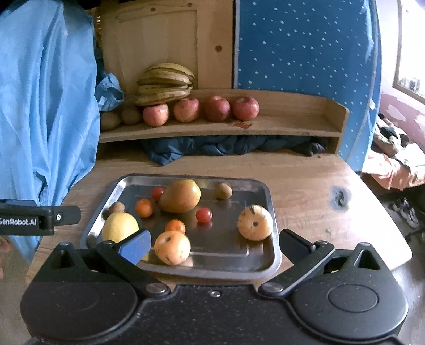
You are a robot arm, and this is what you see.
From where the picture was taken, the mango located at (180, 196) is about 31 cm away.
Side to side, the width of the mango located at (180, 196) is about 7 cm.
